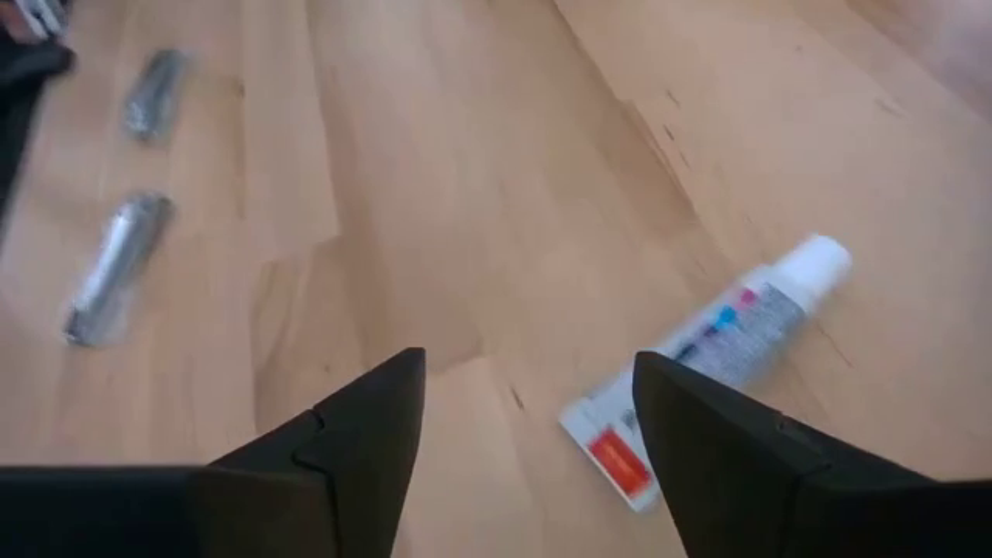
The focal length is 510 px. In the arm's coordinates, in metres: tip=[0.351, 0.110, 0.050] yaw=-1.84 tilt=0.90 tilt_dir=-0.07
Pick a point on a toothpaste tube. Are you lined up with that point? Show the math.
Toothpaste tube: pixel (729, 343)
Spot straight below the gripper: (569, 431)
Error right in the picture ≈ 0.049 m
Error up in the picture ≈ 0.020 m
Picture right, in the arm's axes = (cos(yaw), sin(yaw)) = (cos(-1.84), sin(-1.84)) = (-0.266, -0.964)
Picture up, in the arm's axes = (-sin(yaw), cos(yaw)) = (0.964, -0.266)
Move = error right × picture right + error up × picture up = 0.049 × (-0.266, -0.964) + 0.020 × (0.964, -0.266) = (0.006, -0.053) m
New position = tip + move = (0.351, 0.110) + (0.006, -0.053) = (0.357, 0.057) m
Distance to move = √(0.006² + (-0.053)²) = 0.053 m
Lined up (within 0.02 m)? 0.053 ≥ 0.02, so no
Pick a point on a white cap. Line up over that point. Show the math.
White cap: pixel (814, 265)
Spot straight below the gripper: (569, 431)
Error right in the picture ≈ 0.080 m
Error up in the picture ≈ 0.043 m
Picture right, in the arm's axes = (cos(yaw), sin(yaw)) = (cos(-1.84), sin(-1.84)) = (-0.266, -0.964)
Picture up, in the arm's axes = (-sin(yaw), cos(yaw)) = (0.964, -0.266)
Move = error right × picture right + error up × picture up = 0.080 × (-0.266, -0.964) + 0.043 × (0.964, -0.266) = (0.020, -0.089) m
New position = tip + move = (0.351, 0.110) + (0.020, -0.089) = (0.371, 0.021) m
Distance to move = √(0.020² + (-0.089)²) = 0.091 m
Lined up before moving (within 0.02 m)? 0.091 ≥ 0.02, so no
